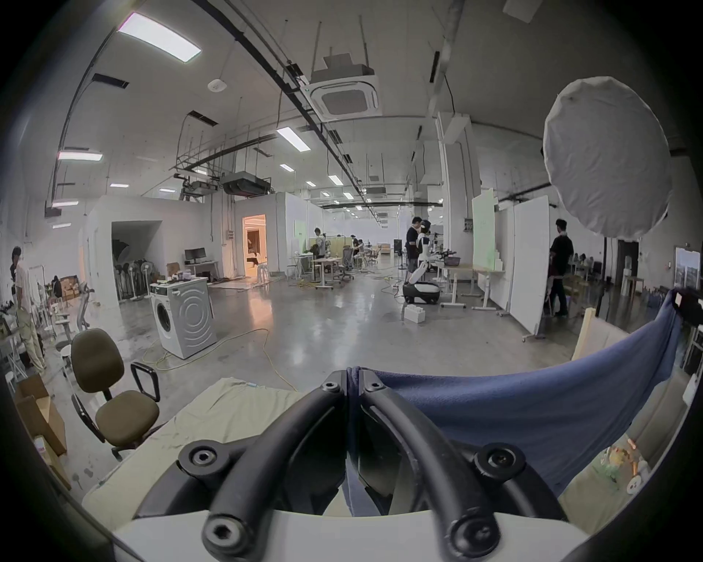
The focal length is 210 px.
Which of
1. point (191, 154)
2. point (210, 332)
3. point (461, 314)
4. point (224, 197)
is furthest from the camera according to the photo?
point (224, 197)

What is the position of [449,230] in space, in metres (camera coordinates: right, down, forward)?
(2.608, -1.370, 5.088)

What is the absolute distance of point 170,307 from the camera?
5.205ft

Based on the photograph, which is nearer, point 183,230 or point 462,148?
point 462,148

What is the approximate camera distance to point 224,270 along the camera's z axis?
247.91 inches

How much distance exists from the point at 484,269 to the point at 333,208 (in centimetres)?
536.6

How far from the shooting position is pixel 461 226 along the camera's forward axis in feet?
16.283

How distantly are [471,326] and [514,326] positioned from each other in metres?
0.738

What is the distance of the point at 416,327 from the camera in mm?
2776

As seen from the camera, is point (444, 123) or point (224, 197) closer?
point (444, 123)

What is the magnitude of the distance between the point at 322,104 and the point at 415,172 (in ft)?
17.158

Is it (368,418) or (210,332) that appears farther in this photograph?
(210,332)

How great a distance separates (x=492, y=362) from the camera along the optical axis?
1.713 m

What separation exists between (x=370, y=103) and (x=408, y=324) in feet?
10.916

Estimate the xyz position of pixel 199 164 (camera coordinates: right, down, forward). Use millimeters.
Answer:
(-4146, -3197, 4078)

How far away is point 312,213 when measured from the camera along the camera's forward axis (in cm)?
710.6

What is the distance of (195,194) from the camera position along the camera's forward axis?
5395mm

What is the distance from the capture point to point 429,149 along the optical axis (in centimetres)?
551.6

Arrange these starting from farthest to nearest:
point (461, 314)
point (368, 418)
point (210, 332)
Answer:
point (461, 314)
point (210, 332)
point (368, 418)

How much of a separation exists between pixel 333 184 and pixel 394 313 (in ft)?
19.002

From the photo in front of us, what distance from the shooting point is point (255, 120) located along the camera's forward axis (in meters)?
3.696

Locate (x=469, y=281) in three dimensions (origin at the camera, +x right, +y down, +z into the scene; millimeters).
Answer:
(2991, 2, 4771)

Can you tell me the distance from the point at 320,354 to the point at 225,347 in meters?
1.210
